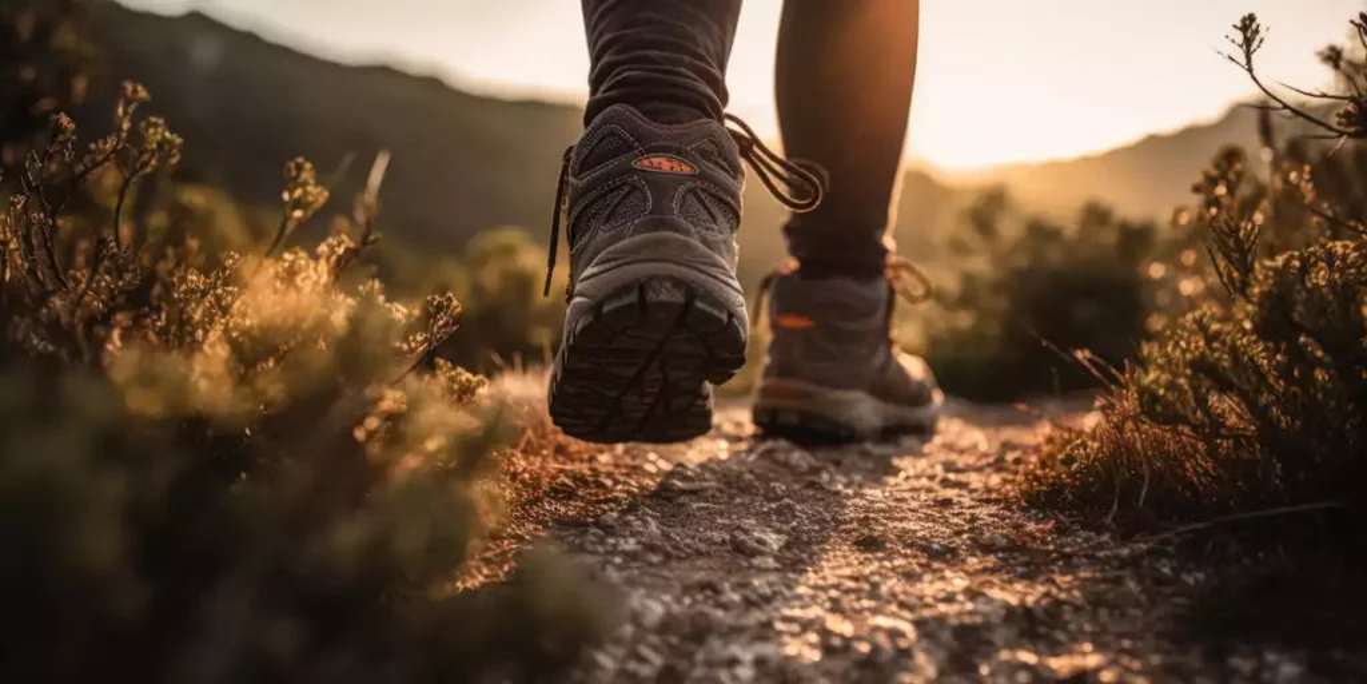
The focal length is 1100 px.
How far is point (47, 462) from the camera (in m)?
0.34
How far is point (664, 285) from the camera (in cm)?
57.1
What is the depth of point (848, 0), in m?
0.80
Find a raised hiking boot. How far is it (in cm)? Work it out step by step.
Position in the image: (653, 273)
Edge pixels: (624, 440), (681, 124)
Apparent size = √((681 - 624)² + (440 - 124)²) = 321 px
True size ≈ 18.0 cm
Distance = focal length × true size / apparent size = 1100 × 18.0 / 321 = 61.7 cm
